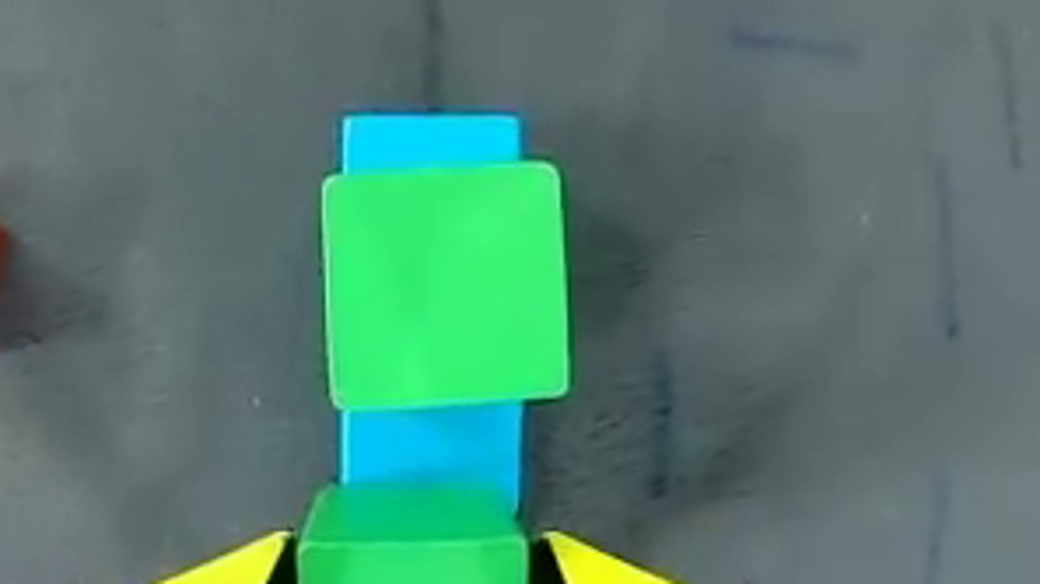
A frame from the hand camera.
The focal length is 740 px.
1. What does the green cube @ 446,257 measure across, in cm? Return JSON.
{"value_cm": 2.9}
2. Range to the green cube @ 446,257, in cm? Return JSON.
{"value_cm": 9.0}
